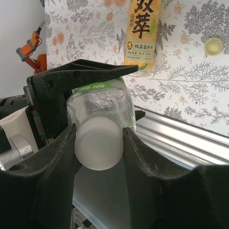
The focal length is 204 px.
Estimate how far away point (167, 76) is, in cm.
43.4
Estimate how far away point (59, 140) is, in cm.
11.0
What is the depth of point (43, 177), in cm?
6.2
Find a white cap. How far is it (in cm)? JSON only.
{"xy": [97, 156], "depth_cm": 13.4}
